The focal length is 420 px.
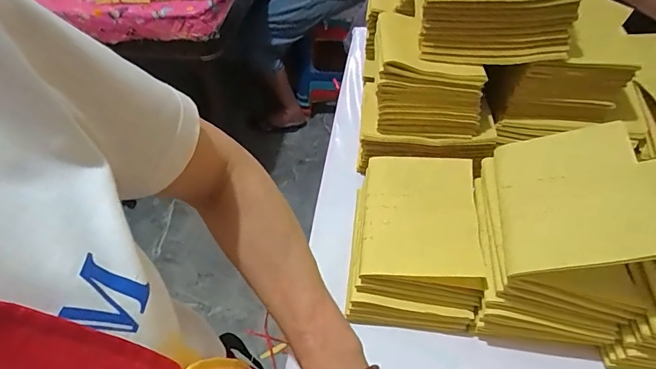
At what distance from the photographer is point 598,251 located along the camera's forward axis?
12.77 inches

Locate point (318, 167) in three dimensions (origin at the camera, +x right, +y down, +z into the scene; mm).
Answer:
(-46, -83, 2070)

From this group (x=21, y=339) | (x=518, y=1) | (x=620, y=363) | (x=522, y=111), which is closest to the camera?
(x=21, y=339)

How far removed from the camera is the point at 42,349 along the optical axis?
5.30 inches

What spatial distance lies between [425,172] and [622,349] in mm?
245

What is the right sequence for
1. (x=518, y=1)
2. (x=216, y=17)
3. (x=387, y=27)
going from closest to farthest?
(x=518, y=1) → (x=387, y=27) → (x=216, y=17)

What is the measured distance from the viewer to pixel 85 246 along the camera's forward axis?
6.57 inches

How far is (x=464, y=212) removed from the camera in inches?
17.54

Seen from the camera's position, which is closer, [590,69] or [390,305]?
[390,305]

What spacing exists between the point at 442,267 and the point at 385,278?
0.176 ft

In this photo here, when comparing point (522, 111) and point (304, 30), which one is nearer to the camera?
point (522, 111)

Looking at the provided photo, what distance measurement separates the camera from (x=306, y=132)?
223.4cm

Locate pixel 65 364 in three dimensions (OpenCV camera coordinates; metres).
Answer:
(-0.087, 0.059, 0.139)

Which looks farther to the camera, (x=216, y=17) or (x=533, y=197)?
(x=216, y=17)

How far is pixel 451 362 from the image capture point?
1.334 feet

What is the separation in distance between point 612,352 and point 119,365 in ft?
1.37

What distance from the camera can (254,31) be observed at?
1.72 metres

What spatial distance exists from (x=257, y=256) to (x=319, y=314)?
0.07 meters

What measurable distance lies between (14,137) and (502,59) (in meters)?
0.47

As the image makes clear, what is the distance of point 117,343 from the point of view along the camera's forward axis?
0.494 ft

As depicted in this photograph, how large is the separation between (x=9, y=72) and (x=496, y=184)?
395 millimetres

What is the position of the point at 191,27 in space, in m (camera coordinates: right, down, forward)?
(-0.378, -0.434, 1.167)

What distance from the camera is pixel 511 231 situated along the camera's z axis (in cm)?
38.3
